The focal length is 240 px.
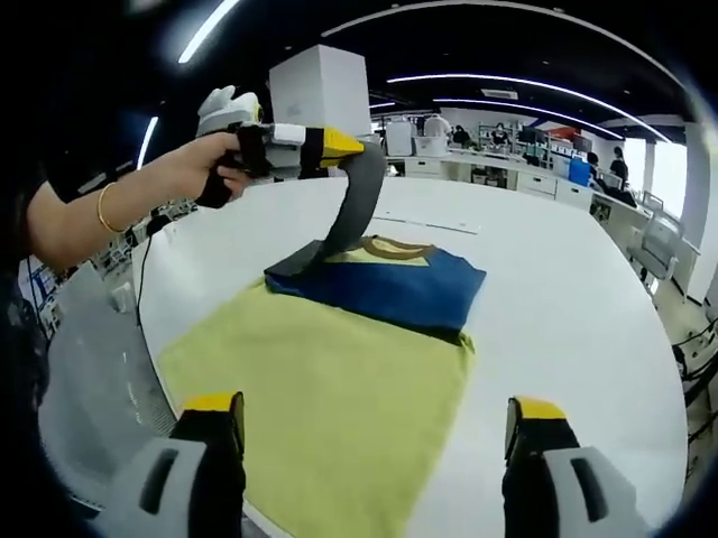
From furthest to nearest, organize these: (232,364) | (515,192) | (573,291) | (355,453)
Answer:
1. (515,192)
2. (573,291)
3. (232,364)
4. (355,453)

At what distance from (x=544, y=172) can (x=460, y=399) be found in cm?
278.4

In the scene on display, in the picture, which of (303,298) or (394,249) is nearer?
(303,298)

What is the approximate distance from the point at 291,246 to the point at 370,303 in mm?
285

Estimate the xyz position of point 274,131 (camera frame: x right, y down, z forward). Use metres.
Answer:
(-0.083, -0.136, 0.160)

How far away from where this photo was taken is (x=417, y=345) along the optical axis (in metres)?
0.241

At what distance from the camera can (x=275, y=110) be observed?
247.3 centimetres

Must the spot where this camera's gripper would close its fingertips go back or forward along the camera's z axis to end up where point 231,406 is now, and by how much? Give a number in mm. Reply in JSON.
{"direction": "back", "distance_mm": 47}

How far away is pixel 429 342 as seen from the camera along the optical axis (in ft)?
0.795

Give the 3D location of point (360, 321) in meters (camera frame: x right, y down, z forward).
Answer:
(-0.012, 0.039, 0.279)

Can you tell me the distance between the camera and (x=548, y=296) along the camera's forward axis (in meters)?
0.279

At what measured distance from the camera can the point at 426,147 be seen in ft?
6.726

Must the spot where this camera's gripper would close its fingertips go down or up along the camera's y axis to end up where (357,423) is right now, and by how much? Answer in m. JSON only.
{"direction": "down", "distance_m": 0.058}

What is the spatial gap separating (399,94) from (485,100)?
241.8 cm

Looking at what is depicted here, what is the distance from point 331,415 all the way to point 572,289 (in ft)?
1.281

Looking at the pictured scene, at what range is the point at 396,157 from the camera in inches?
88.67

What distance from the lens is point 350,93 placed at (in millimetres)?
2406

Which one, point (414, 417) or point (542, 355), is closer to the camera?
point (414, 417)

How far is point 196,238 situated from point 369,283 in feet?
2.542

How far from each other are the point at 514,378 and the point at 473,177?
16.238ft

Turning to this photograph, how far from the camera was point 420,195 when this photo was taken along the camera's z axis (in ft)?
2.441

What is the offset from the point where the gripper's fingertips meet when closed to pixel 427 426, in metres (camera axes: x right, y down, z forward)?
(0.036, 0.058, 0.039)

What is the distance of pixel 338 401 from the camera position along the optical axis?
0.194m

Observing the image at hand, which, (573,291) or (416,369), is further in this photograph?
(573,291)

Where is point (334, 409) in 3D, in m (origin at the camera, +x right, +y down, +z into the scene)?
(-0.031, 0.107, 0.188)

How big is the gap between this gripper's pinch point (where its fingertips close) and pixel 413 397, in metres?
0.080

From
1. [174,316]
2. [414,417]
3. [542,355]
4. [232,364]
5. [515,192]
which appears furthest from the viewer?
[515,192]
